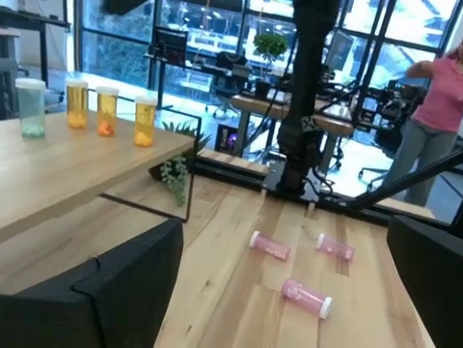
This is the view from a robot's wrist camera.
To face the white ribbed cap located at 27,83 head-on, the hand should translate 0.26 meters to the left and 0.04 meters up.
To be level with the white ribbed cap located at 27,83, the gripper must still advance 0.25 meters.
